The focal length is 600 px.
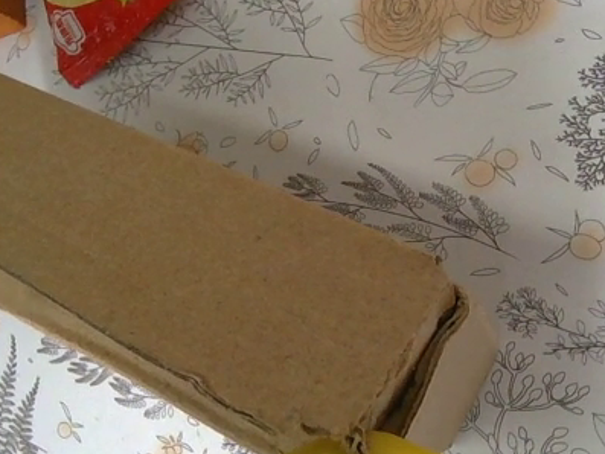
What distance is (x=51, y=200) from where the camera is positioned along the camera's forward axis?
12.0 cm

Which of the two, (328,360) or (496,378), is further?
(496,378)

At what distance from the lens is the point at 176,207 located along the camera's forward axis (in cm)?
11.7

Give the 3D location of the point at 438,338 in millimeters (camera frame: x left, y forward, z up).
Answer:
(-24, 104, -20)

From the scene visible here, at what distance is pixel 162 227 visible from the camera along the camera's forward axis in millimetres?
114

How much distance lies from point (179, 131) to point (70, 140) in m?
0.158

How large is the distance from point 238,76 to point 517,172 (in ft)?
0.438

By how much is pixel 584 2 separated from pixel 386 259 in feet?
0.562

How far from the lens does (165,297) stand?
0.103 metres

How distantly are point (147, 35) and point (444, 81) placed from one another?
0.502ft

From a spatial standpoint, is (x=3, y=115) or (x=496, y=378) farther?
(x=496, y=378)

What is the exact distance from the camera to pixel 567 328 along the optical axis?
0.684ft

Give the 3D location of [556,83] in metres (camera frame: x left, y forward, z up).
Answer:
(-0.096, 0.218, 0.054)

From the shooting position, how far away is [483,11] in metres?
0.233

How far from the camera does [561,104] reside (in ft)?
0.711

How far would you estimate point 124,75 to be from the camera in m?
0.306

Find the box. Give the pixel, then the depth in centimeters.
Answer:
(133, 224), 11.5 centimeters

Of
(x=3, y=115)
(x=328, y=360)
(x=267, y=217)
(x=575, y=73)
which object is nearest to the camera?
(x=328, y=360)
